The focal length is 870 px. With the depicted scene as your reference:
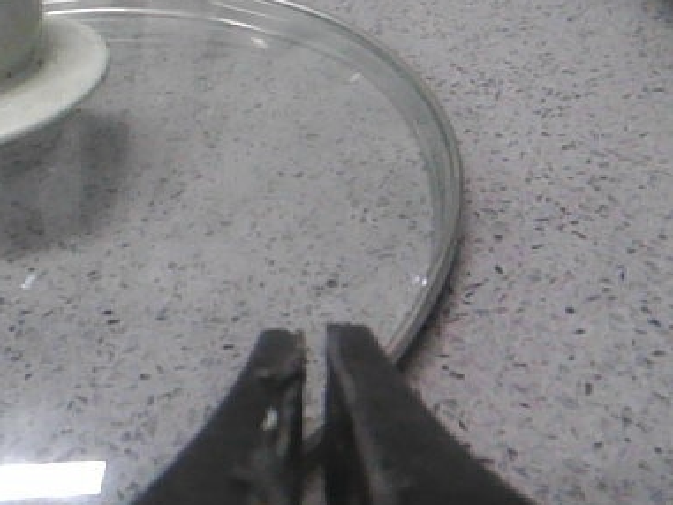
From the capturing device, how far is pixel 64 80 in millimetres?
199

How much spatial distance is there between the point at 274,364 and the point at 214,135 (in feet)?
0.528

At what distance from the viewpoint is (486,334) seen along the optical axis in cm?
18.7

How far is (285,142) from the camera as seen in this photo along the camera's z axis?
24.7 cm

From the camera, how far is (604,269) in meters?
0.202

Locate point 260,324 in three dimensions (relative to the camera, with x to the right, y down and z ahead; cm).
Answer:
(-1.7, 1.6, 19.1)

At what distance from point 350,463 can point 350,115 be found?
7.27 inches

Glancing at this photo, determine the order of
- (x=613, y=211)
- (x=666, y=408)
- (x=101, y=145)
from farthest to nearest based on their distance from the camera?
(x=101, y=145) > (x=613, y=211) > (x=666, y=408)

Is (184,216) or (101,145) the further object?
(101,145)

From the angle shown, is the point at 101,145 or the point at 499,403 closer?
the point at 499,403

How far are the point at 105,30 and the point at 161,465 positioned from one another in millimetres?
195

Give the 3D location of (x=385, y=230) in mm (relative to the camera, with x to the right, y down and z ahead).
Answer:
(12, -5, 215)

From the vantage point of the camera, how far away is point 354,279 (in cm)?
20.1

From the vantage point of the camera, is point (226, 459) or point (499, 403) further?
point (499, 403)

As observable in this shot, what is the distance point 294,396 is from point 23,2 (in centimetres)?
13.7

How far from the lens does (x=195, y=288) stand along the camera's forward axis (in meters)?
0.200

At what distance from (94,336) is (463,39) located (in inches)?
6.65

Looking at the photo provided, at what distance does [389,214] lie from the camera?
220 mm

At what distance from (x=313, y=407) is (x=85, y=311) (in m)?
0.105

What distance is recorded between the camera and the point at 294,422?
8.9 cm

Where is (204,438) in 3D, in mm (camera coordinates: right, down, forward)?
(-13, 18, 84)

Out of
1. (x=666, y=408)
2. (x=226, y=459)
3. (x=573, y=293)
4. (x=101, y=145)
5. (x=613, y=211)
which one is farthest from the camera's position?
(x=101, y=145)

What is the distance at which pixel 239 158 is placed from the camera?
0.241 metres
